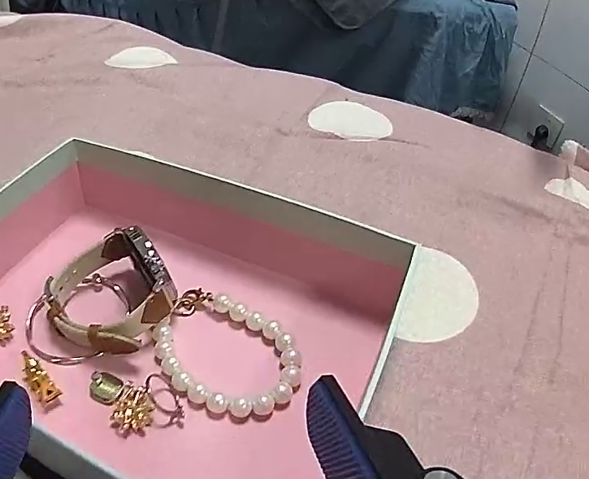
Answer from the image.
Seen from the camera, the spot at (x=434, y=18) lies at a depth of 0.77 m.
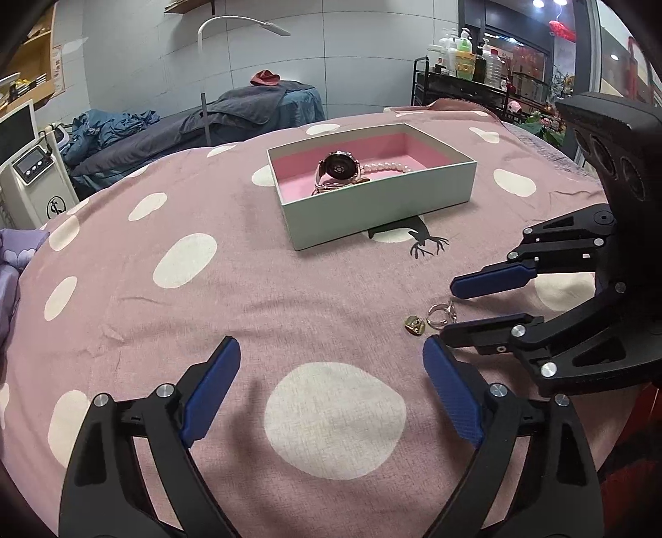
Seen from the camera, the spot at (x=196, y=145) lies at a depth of 0.80 m.
